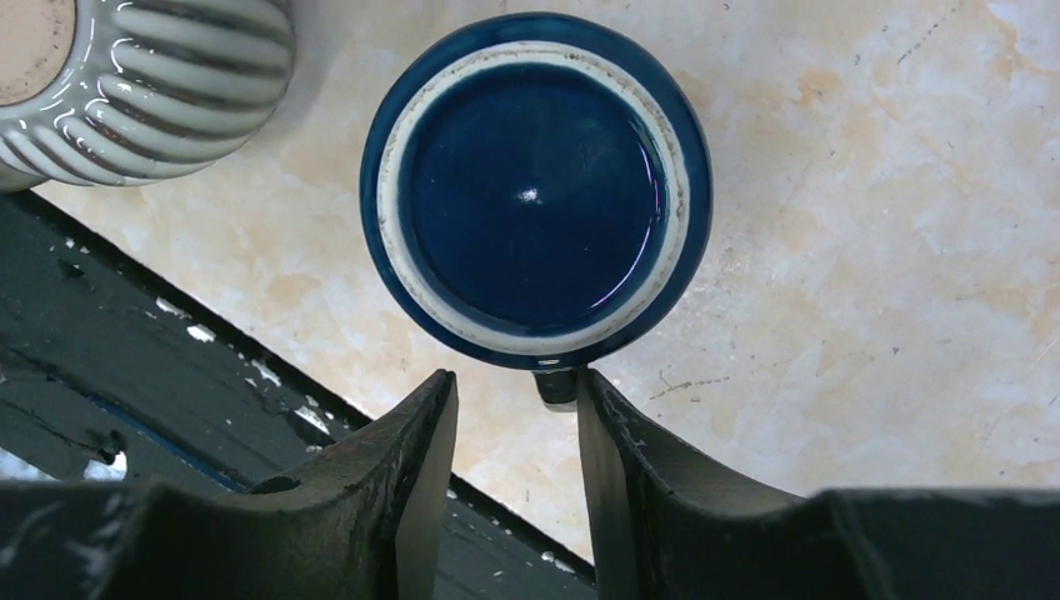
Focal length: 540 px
How wide is the dark blue glazed mug where the fingers would close on it (mm)? Digits only.
77

